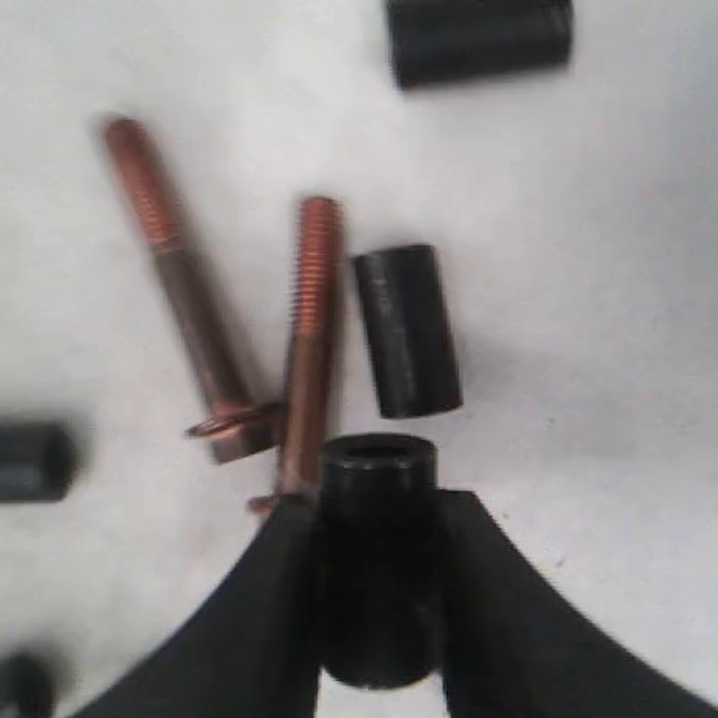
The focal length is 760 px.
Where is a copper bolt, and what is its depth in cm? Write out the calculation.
Position in the image: (240, 428)
Edge pixels: (116, 171), (248, 455)
Apparent size = sqrt((248 - 116)^2 + (455 - 171)^2) = 313 px
True size: about 6.2 cm
Depth = focal length * true size / apparent size = 760 * 6.2 / 313 = 15.1 cm
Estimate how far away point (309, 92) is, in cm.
14.7
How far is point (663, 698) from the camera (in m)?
0.065
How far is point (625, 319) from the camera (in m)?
0.148
